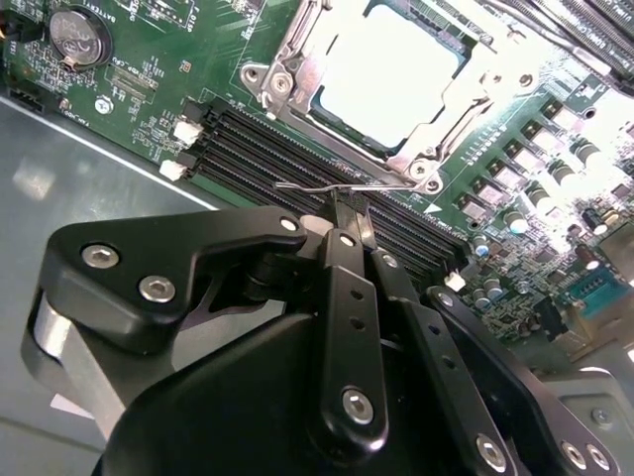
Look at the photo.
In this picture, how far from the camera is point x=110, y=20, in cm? 15.4cm.
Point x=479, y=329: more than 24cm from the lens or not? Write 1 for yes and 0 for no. 0
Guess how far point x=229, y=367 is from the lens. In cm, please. 6.9cm.
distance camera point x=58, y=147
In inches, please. 6.7in.
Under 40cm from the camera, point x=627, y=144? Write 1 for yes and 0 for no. 1
